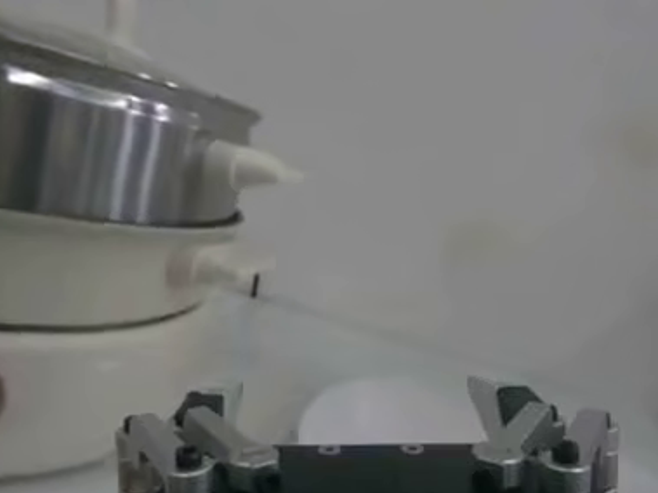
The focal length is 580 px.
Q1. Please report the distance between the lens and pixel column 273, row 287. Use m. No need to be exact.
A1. around 0.77 m

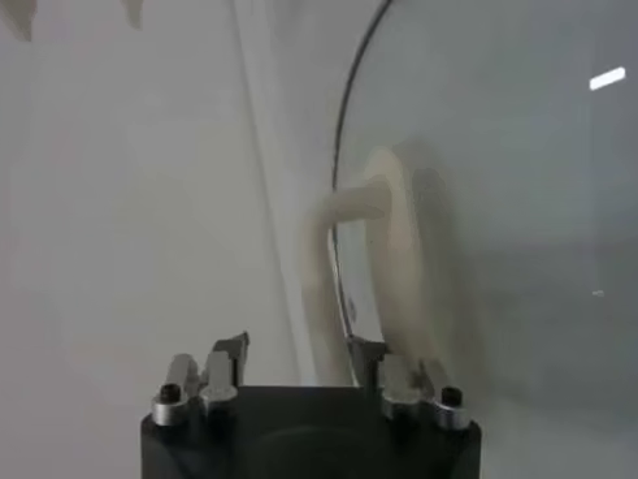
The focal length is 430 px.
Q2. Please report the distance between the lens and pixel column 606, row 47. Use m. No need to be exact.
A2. around 0.14 m

